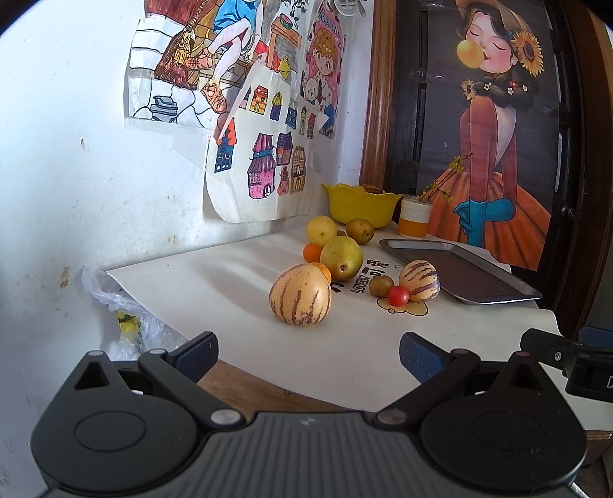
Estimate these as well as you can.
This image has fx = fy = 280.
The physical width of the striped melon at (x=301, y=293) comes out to 50 mm.
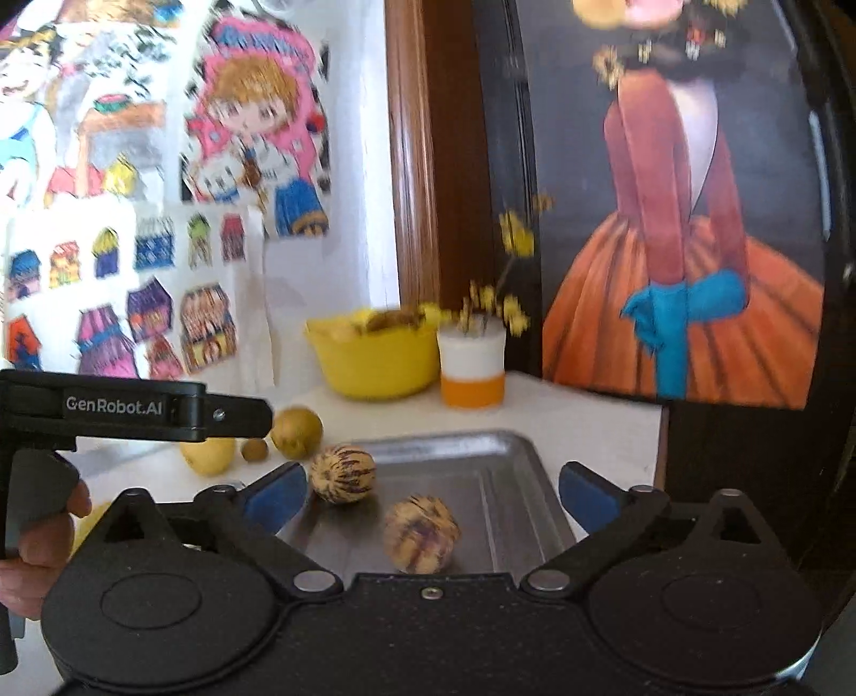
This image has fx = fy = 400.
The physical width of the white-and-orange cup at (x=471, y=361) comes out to 73 mm.
